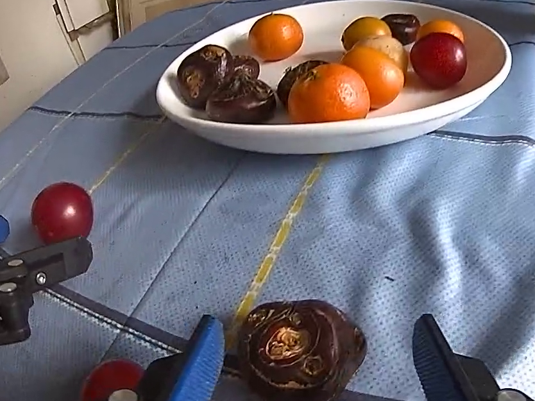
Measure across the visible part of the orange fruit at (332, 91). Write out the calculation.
True size: about 4.1 cm
Opposite edges: (289, 95), (367, 89)
Size in the image = sqrt((367 - 289)^2 + (95 - 89)^2) = 78 px
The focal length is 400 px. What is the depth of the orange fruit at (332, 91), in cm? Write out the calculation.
Distance from the camera = focal length * true size / size in the image = 400 * 4.1 / 78 = 21.0 cm
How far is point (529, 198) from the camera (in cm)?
18.1
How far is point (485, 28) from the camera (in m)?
0.265
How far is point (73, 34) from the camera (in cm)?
111.0
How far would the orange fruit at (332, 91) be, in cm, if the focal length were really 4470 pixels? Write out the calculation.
Distance from the camera = focal length * true size / size in the image = 4470 * 4.1 / 78 = 235.0 cm
